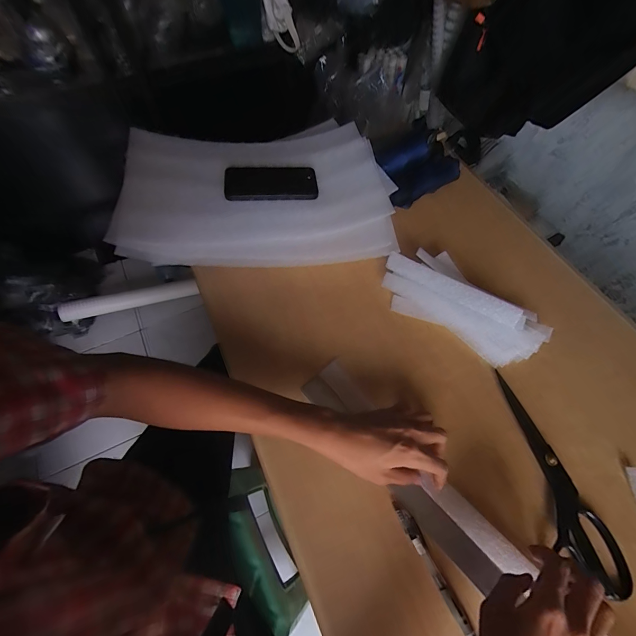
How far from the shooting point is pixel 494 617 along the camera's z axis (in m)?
0.282

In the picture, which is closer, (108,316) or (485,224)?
(485,224)

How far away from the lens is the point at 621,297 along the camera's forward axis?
3.459ft

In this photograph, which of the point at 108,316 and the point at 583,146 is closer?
the point at 583,146

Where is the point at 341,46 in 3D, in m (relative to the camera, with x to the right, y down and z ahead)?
(0.078, -0.919, 1.143)

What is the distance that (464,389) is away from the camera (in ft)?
1.464

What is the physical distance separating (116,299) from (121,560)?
1148mm

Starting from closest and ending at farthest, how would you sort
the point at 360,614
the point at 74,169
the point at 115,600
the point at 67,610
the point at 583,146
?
the point at 67,610
the point at 115,600
the point at 360,614
the point at 583,146
the point at 74,169

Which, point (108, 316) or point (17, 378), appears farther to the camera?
point (108, 316)

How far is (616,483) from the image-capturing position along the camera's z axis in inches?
15.57

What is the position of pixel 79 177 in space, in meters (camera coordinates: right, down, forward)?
(-0.857, -0.504, 1.210)

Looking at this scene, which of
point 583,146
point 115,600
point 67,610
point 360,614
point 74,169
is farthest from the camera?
point 74,169

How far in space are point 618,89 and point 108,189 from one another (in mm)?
1674

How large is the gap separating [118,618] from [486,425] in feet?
1.353

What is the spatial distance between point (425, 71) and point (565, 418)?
1.230 m

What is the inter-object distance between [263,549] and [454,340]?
0.481 meters

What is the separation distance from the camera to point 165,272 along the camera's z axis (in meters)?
1.359

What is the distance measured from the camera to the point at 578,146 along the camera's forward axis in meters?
1.006

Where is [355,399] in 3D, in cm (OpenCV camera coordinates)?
(5.0, 10.8, 44.9)

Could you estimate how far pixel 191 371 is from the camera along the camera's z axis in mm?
366

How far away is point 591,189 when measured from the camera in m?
1.024

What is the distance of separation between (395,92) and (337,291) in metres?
1.188

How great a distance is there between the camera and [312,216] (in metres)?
0.559
